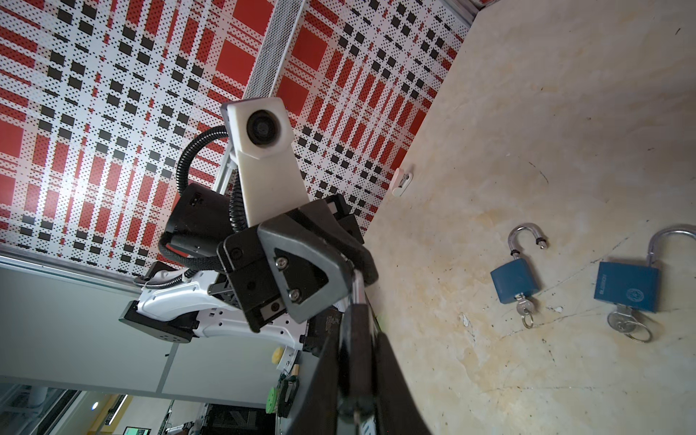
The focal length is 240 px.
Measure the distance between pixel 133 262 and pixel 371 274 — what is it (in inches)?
33.14

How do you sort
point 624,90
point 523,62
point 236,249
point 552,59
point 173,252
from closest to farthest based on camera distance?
point 236,249 → point 173,252 → point 624,90 → point 552,59 → point 523,62

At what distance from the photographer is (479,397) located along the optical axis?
0.300 m

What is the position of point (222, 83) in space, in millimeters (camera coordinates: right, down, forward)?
(-317, -296, 595)

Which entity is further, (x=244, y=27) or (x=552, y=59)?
(x=244, y=27)

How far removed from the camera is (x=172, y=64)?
1.836ft

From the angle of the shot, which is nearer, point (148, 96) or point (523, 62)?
point (523, 62)

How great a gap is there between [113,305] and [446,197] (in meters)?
0.941

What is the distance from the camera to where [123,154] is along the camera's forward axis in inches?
23.36

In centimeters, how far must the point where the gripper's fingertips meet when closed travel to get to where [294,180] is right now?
12.6

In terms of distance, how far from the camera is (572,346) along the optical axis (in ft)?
0.793

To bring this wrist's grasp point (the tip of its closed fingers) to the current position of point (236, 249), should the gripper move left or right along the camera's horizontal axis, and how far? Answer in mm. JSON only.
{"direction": "left", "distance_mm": 73}

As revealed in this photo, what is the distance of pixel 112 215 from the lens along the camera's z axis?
2.066ft

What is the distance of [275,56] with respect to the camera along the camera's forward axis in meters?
0.562

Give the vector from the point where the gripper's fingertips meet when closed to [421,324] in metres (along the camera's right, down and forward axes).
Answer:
(0.121, 0.131, 0.328)

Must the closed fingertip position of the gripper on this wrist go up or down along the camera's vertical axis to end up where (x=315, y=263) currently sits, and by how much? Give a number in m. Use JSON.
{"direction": "up", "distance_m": 0.026}

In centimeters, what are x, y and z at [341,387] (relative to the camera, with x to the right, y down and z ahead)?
(-0.3, 4.7, 7.0)

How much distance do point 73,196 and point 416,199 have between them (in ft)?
2.737

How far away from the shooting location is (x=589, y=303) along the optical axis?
241 mm

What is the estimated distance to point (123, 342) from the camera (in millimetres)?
747

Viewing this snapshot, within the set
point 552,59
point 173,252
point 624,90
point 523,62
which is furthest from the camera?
point 523,62

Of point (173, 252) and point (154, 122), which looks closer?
point (173, 252)

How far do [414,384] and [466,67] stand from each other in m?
0.629

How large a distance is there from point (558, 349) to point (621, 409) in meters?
0.054

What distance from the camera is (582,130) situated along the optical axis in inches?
11.89

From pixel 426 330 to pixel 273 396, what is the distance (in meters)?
0.672

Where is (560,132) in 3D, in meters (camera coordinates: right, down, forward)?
(0.278, -0.100, 0.325)
